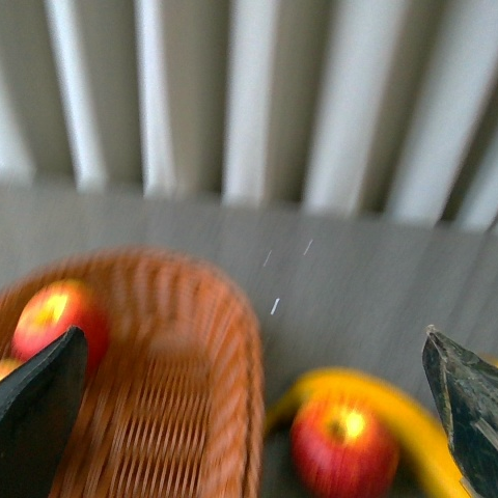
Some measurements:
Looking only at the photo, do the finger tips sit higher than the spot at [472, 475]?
yes
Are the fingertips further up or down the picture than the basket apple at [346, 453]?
up
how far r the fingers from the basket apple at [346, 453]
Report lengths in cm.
18.4 cm
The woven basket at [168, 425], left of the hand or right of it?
left
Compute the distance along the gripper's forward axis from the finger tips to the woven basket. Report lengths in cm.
11.7 cm
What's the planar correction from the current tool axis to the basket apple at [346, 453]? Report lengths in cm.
7.0 cm right / 15.4 cm down
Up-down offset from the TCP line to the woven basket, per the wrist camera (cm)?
18.6 cm down
